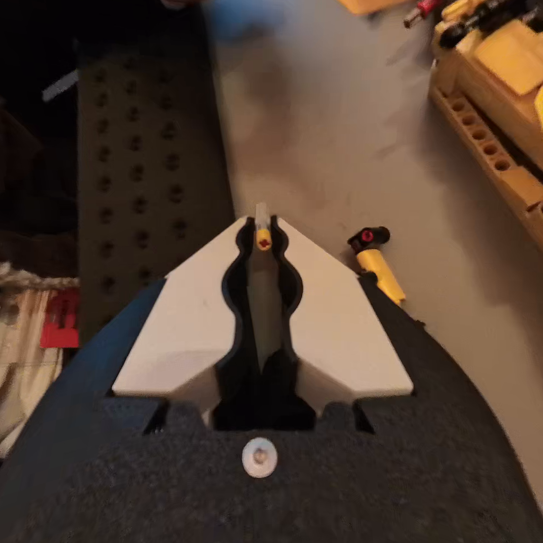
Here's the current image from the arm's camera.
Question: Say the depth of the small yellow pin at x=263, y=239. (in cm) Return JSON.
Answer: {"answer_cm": 13.0}

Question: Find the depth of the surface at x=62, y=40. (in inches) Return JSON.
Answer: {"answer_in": 9.8}

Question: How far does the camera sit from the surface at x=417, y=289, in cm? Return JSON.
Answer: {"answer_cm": 13.1}

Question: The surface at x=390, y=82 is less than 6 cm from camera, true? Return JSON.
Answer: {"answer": false}

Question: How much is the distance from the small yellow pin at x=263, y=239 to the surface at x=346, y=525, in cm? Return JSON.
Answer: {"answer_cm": 10.0}

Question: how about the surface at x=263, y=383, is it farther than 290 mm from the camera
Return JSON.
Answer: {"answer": false}

